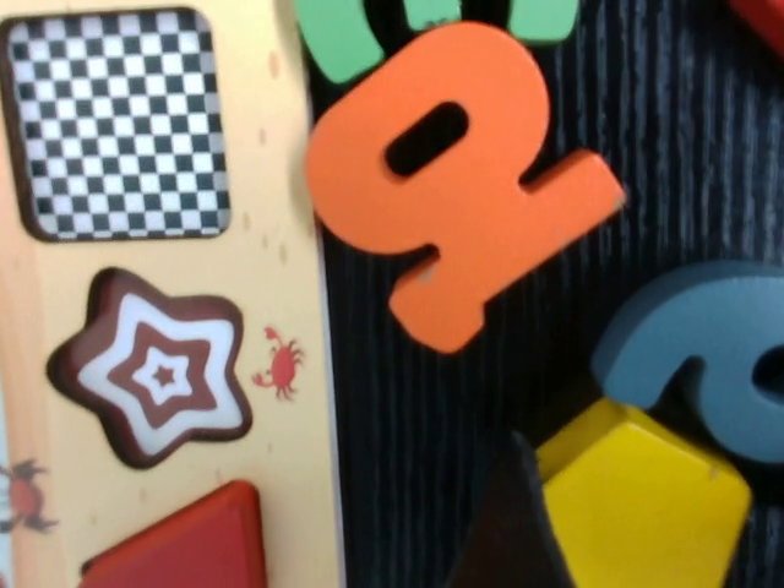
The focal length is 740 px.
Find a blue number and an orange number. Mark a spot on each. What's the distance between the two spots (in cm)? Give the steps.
Blue number: at (698, 354), depth ~ 10.9 cm
Orange number: at (459, 183), depth ~ 10.8 cm
Offset across the image ~ 4.3 cm
Depth offset = 10.9 - 10.8 = 0.1 cm
Total distance = sqrt(offset across the image**2 + depth offset**2) = sqrt(4.3**2 + 0.1**2) = 4.3 cm
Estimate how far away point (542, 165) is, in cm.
11.3
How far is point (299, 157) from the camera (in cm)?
11.4
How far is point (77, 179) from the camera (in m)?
0.119
